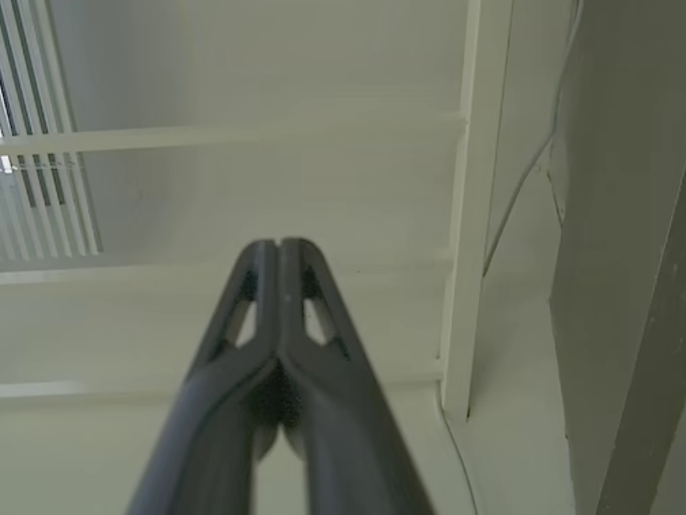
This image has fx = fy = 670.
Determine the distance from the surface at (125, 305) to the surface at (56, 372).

15 cm.

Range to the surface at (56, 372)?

100 cm.

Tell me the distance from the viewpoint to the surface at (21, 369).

100 cm.

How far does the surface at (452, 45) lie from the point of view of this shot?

97 cm.

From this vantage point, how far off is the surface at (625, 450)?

89 cm.

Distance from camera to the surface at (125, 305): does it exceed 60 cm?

Yes.

